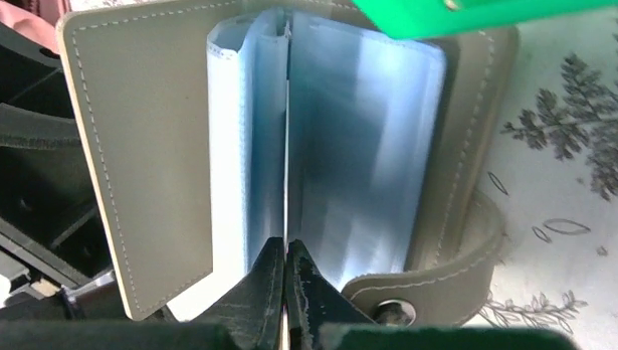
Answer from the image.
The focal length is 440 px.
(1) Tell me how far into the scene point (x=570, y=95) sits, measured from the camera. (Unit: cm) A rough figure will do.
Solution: approximately 9 centimetres
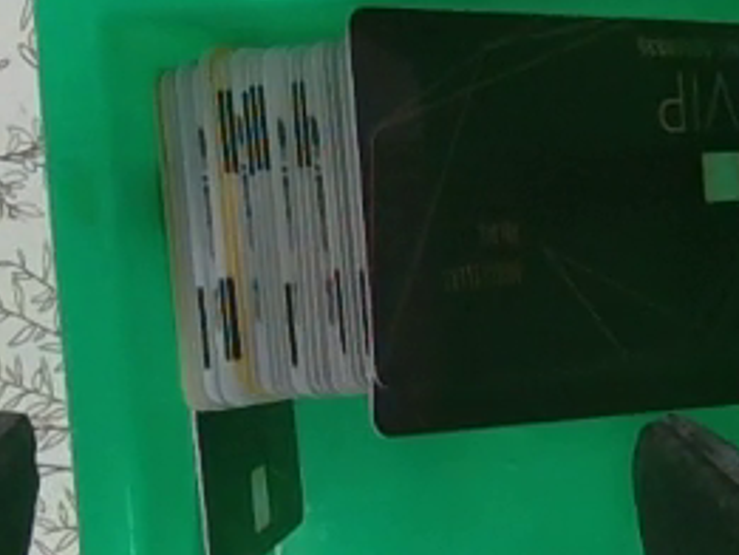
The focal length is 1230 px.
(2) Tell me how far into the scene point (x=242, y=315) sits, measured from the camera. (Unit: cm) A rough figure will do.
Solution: approximately 19 centimetres
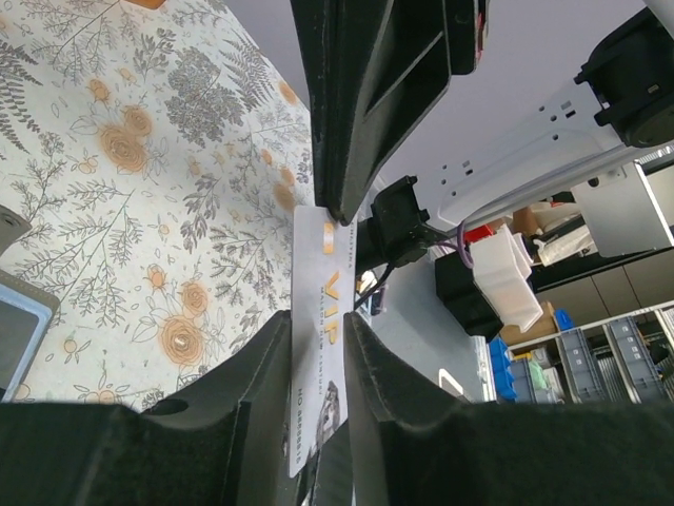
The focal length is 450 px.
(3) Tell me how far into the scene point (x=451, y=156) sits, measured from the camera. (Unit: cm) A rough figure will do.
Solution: approximately 83 centimetres
